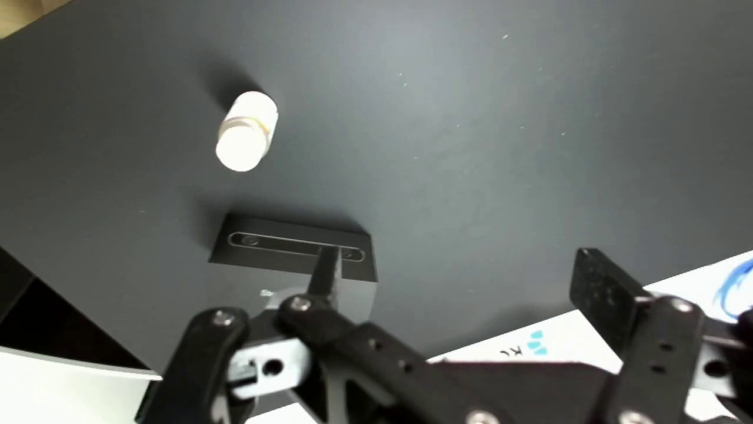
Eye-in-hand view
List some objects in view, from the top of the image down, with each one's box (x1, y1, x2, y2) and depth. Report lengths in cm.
white bottle: [216, 91, 278, 172], 42.5 cm
black metal box: [209, 214, 377, 415], 52.8 cm
white paper sheet: [246, 251, 753, 424], 76.2 cm

